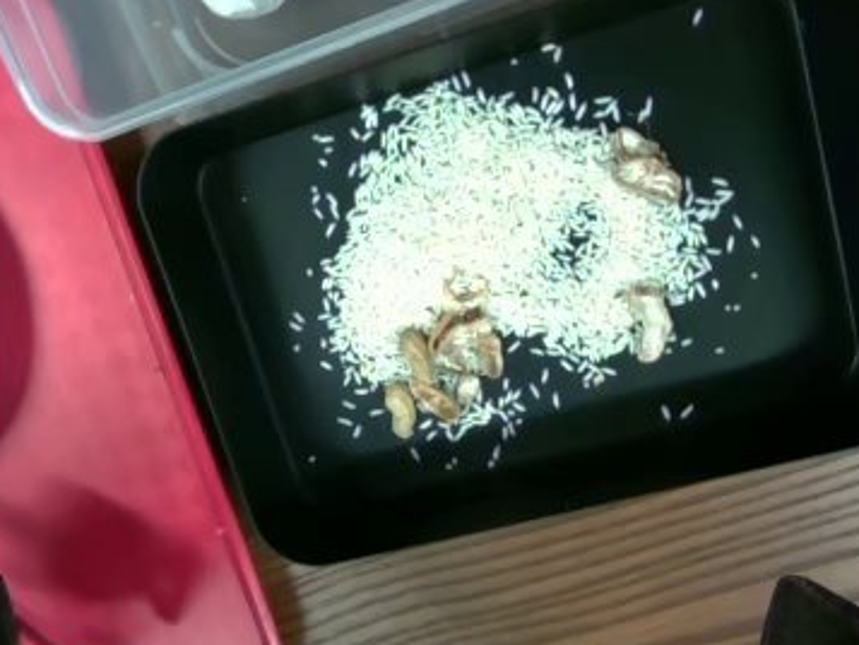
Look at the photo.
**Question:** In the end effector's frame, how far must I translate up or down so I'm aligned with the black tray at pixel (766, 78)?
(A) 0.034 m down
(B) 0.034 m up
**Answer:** (B) 0.034 m up

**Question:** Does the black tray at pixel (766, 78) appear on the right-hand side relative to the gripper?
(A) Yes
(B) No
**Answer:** (A) Yes

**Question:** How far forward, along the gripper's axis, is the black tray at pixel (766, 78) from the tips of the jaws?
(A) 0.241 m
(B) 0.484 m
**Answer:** (A) 0.241 m

